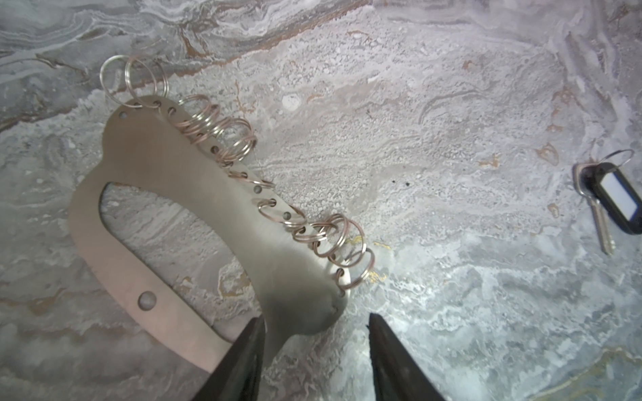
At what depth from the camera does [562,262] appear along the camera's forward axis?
0.456 feet

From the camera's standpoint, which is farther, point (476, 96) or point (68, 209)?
point (476, 96)

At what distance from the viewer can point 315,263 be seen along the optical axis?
120 mm

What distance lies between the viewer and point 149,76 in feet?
0.406

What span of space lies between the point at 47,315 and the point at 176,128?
0.322 ft

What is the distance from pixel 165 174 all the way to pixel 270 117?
62 millimetres

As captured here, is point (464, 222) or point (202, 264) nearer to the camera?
point (202, 264)

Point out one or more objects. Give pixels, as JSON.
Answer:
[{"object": "black key tag", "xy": [619, 197]}, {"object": "keyring", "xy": [191, 173]}]

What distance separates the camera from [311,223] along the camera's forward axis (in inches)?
4.83

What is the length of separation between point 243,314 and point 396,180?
4.15 inches

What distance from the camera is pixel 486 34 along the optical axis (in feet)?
0.519

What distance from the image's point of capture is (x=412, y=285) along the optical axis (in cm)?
12.5

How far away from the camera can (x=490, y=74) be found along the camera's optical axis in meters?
0.154

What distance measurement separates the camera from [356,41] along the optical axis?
0.473ft

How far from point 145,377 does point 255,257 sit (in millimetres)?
68

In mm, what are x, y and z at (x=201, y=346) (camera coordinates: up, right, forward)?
(-65, -57, 108)

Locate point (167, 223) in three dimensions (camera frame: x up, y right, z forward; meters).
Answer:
(-0.011, -0.078, 0.114)
